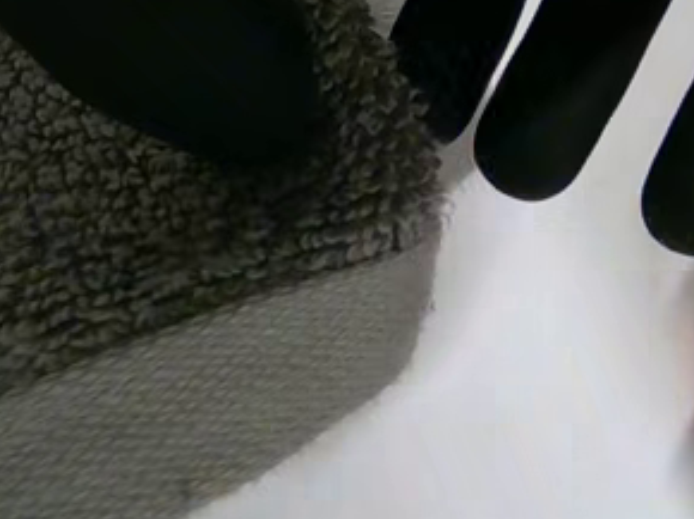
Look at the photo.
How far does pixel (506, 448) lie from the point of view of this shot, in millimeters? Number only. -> 237
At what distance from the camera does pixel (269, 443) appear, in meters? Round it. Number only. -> 0.19
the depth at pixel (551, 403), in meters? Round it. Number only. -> 0.25
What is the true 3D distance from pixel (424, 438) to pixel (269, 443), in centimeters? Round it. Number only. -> 5
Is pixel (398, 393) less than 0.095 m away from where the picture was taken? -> No.
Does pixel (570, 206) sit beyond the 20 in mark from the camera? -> No.
